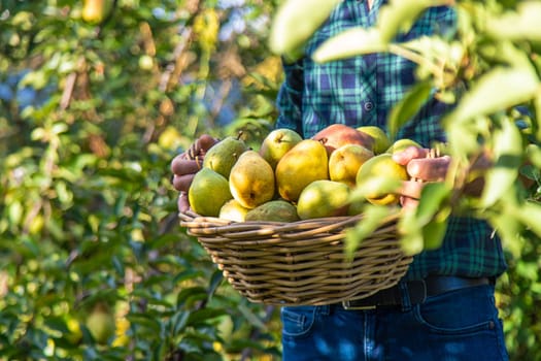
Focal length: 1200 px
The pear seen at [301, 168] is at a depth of 176 centimeters.
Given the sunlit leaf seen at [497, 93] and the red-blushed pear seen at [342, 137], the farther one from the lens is the red-blushed pear.
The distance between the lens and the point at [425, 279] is 199 centimeters.
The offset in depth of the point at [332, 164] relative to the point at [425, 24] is -28 centimeters.
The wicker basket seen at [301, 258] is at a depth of 167 centimeters.
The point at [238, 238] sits 167 centimeters from the camera.
